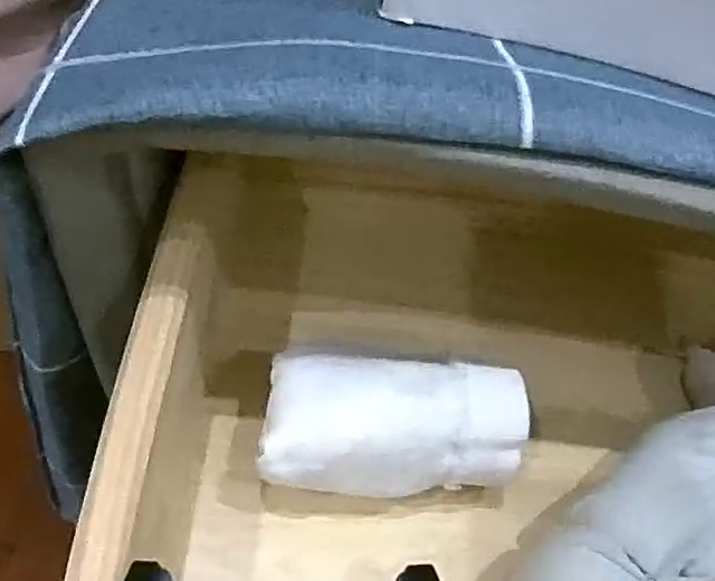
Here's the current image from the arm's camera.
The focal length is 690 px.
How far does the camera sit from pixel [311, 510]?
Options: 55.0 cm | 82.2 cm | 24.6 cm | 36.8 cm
24.6 cm
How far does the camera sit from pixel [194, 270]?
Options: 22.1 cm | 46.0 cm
22.1 cm
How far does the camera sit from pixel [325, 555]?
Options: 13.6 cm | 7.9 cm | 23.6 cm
23.6 cm
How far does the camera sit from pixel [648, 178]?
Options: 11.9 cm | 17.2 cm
17.2 cm
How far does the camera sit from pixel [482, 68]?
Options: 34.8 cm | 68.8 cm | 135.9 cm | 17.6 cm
17.6 cm
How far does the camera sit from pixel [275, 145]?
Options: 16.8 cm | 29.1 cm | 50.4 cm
16.8 cm
